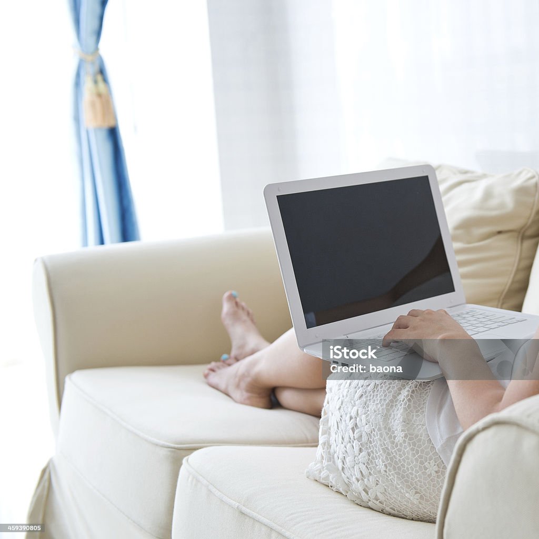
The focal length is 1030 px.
the tassel at (x=97, y=103) measured length (cm)	18
the laptop keyboard-the white lace skirt closer to camera	white lace skirt
true length of the laptop keyboard (cm)	30
the tassel at (x=97, y=103) camera distance (cm)	335
the tassel at (x=97, y=103) width (real) (cm)	9
the laptop lid width estimate (cm)	30
